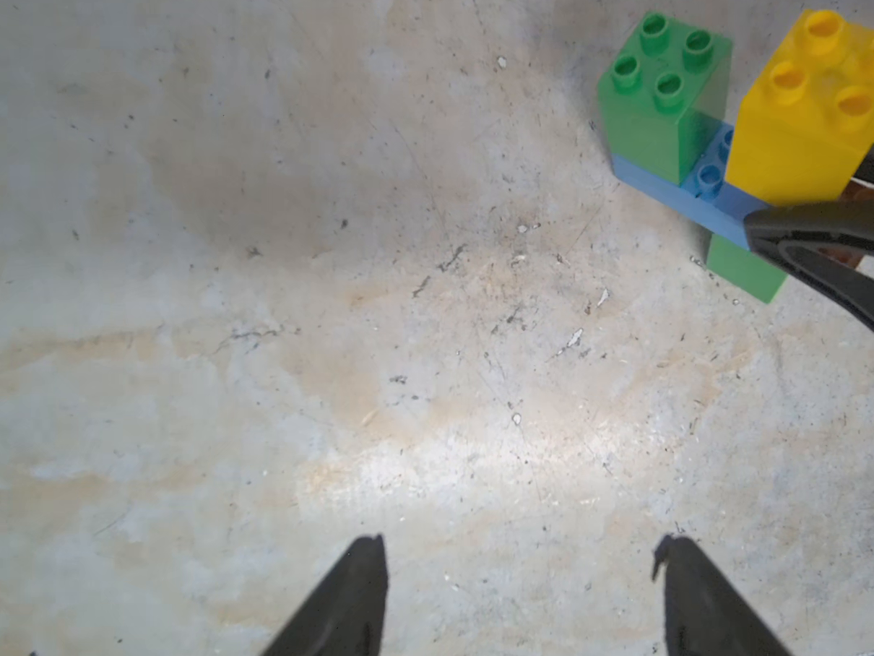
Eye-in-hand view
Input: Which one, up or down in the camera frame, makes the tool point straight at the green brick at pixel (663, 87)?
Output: Up
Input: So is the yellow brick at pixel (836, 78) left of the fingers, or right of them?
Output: Right
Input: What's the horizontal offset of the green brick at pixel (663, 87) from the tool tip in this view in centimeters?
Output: Right 4.6 centimeters
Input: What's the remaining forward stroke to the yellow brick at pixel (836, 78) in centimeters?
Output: 6.1 centimeters
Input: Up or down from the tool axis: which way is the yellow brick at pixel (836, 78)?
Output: Up
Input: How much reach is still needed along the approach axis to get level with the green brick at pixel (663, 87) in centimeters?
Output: 8.7 centimeters
